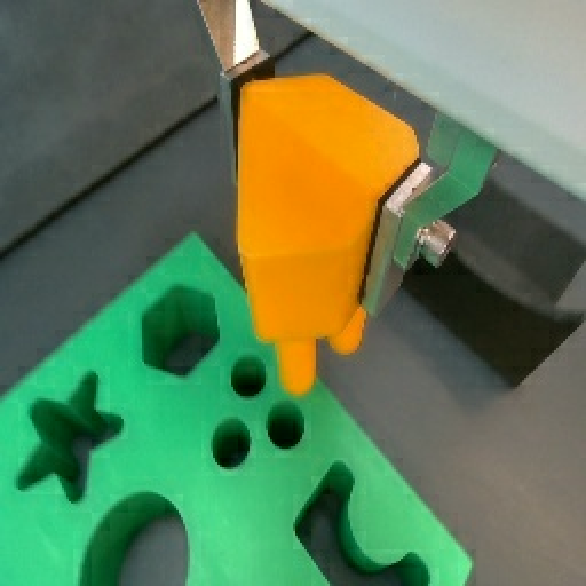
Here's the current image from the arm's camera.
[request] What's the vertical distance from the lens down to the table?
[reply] The camera is 25.1 centimetres above the table.
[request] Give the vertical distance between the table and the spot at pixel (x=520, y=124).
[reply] The spot at pixel (x=520, y=124) is 21.3 centimetres above the table.
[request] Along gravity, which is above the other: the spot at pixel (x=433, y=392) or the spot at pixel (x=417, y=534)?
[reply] The one that's higher is the spot at pixel (x=417, y=534).
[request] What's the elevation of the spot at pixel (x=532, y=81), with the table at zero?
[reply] Relative to the table, the height of the spot at pixel (x=532, y=81) is 21.8 centimetres.
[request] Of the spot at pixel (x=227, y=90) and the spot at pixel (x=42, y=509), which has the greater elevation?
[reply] Of the spot at pixel (x=227, y=90) and the spot at pixel (x=42, y=509), the spot at pixel (x=227, y=90) is higher.
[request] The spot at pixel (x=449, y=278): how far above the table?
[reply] Measured up from the table, the spot at pixel (x=449, y=278) is at 3.7 centimetres.
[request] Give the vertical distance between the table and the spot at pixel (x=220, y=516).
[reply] Measured up from the table, the spot at pixel (x=220, y=516) is at 5.0 centimetres.
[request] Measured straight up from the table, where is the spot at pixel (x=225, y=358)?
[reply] Relative to the table, the height of the spot at pixel (x=225, y=358) is 5.0 centimetres.
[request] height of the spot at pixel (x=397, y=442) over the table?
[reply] The spot at pixel (x=397, y=442) is 0.0 centimetres above the table.
